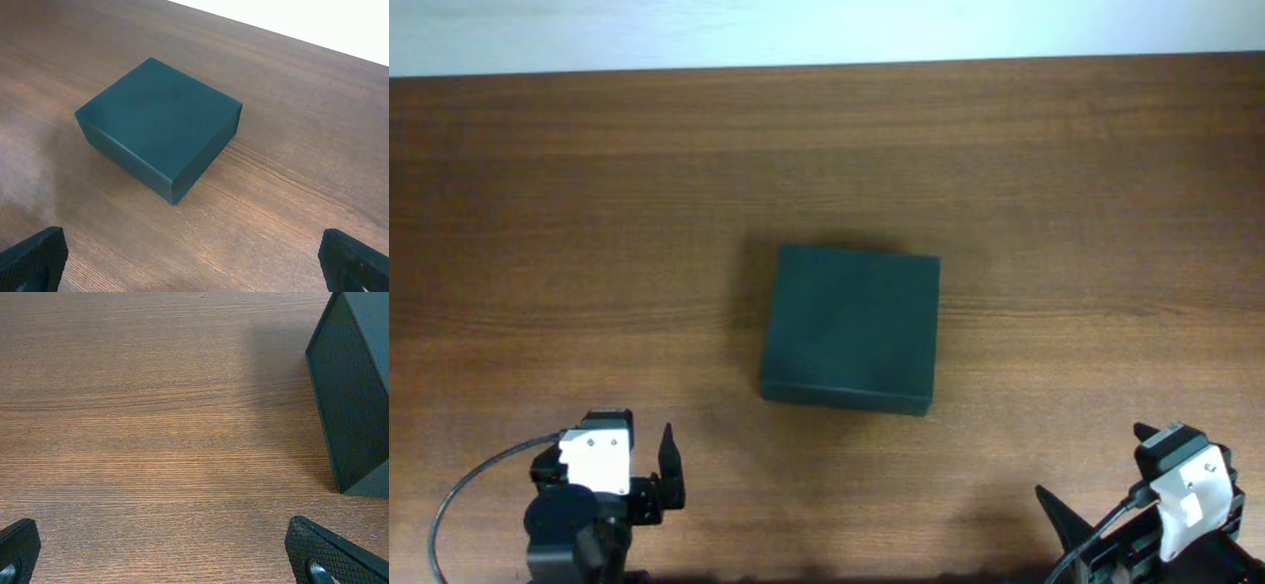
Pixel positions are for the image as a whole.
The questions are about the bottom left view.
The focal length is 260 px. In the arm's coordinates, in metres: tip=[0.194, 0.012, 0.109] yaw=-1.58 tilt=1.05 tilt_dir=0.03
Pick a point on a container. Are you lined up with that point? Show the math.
Container: at (370, 388)
Where the gripper would land, going straight down: (173, 573)
Gap right in the picture ~ 0.147 m
Gap up in the picture ~ 0.110 m
Picture right, in the arm's axes = (cos(yaw), sin(yaw)) = (cos(-1.58), sin(-1.58)) = (-0.009, -1.000)
Picture up, in the arm's axes = (-sin(yaw), cos(yaw)) = (1.000, -0.009)
Move = gap right * picture right + gap up * picture up = 0.147 * (-0.009, -1.000) + 0.110 * (1.000, -0.009) = (0.109, -0.148) m
New position = tip + move = (0.194, 0.012) + (0.109, -0.148) = (0.303, -0.136) m
Distance to move = sqrt(0.109**2 + (-0.148)**2) = 0.184 m
Lined up (within 0.02 m)? 0.184 >= 0.02, so no
